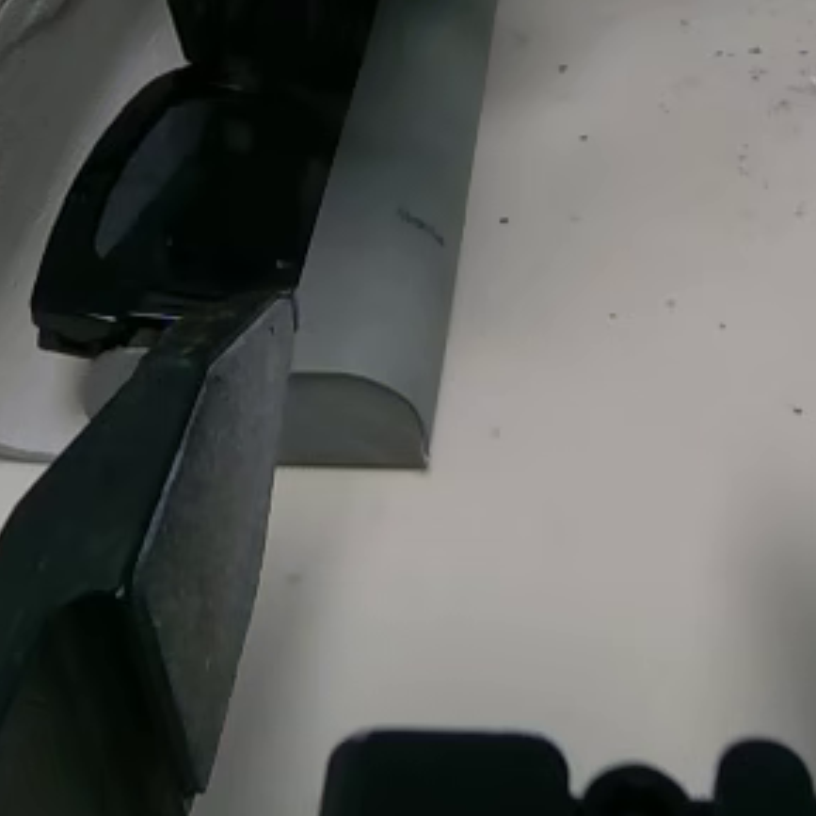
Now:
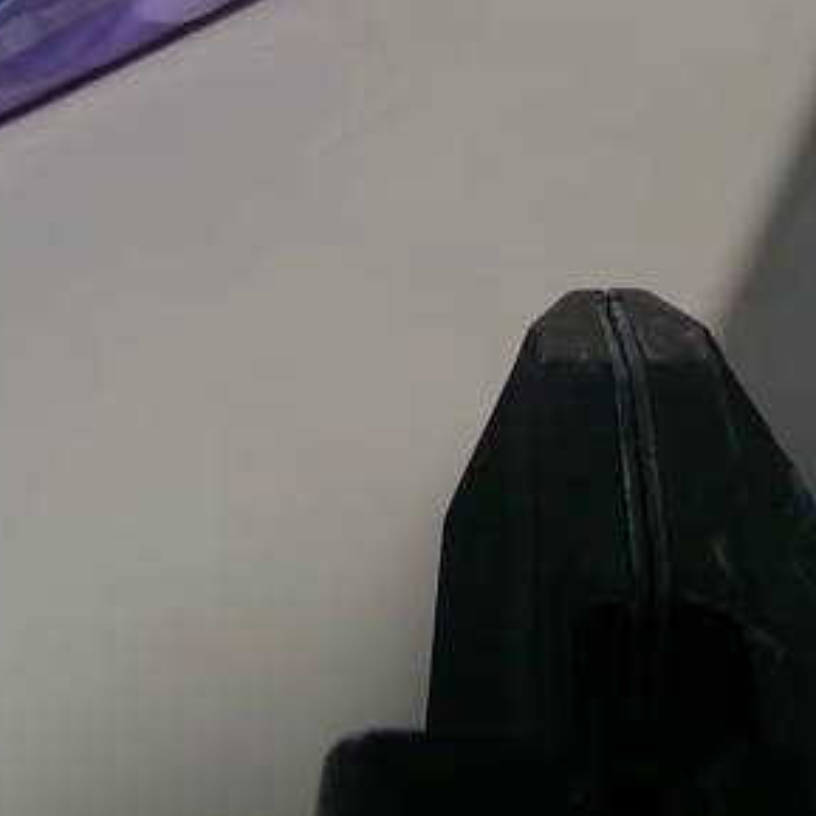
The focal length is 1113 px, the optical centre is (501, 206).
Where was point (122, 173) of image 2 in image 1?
out of view
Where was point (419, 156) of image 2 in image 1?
out of view
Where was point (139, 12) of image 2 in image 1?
out of view
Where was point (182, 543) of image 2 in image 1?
out of view
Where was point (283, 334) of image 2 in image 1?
out of view
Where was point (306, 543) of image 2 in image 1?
out of view
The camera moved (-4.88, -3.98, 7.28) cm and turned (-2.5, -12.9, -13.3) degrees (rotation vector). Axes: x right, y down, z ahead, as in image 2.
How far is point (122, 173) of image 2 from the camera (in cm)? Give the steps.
Same point in image 1: out of view, so can't triangulate
Depth by eye ≈ 20.8 cm
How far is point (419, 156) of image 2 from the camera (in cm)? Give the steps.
Same point in image 1: out of view, so can't triangulate
Depth by eye ≈ 20.6 cm
